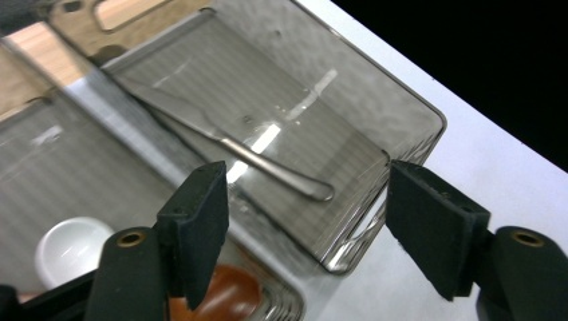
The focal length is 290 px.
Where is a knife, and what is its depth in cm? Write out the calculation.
Pixel: (176, 107)
Endpoints: (124, 77), (331, 199)
Apparent span = √((331 - 124)² + (199 - 77)²) = 240 px
Actual span ≈ 21.7 cm
Depth = focal length × actual span / apparent span = 290 × 21.7 / 240 = 26.2 cm
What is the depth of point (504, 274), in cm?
5.6
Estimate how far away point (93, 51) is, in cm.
24.7
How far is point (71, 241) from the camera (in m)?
0.18
